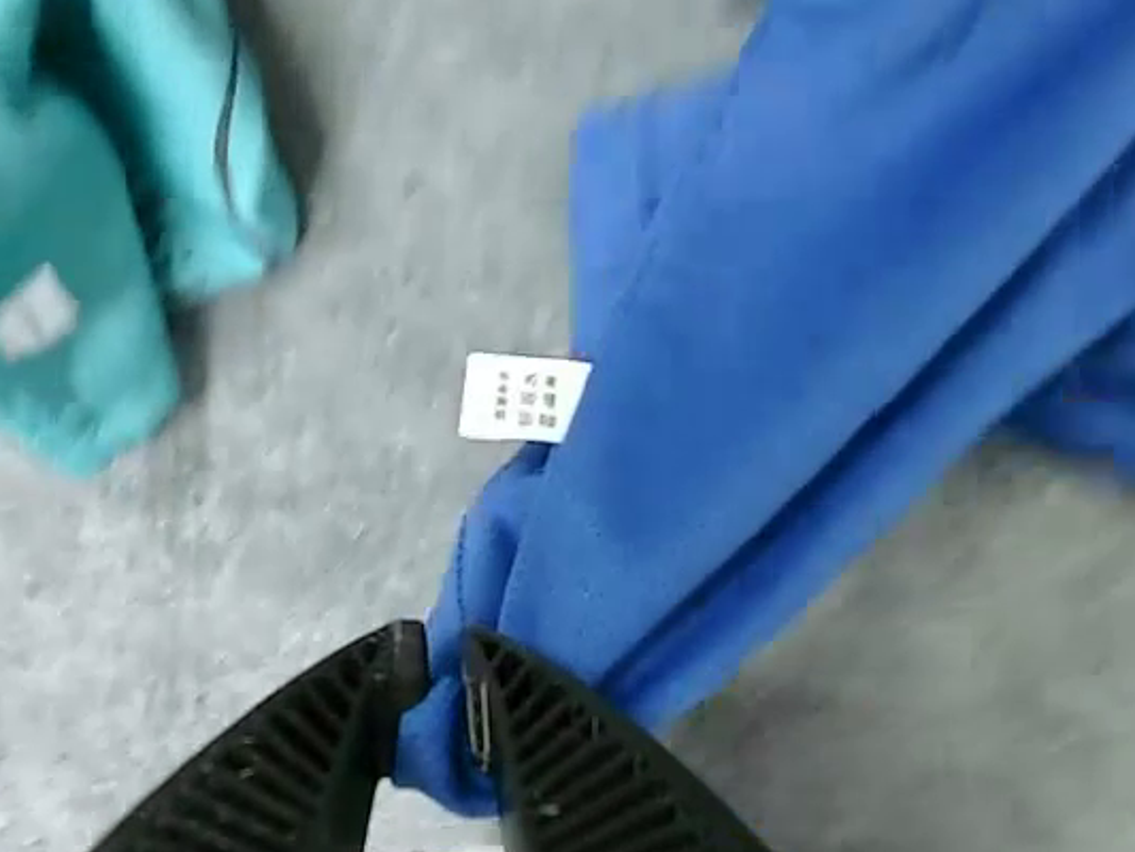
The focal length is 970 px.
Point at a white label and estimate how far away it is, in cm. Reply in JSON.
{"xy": [524, 399], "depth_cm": 23.1}
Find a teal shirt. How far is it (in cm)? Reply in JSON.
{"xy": [33, 205], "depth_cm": 18.7}
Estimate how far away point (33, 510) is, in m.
0.246
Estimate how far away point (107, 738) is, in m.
0.257
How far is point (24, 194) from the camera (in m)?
0.185
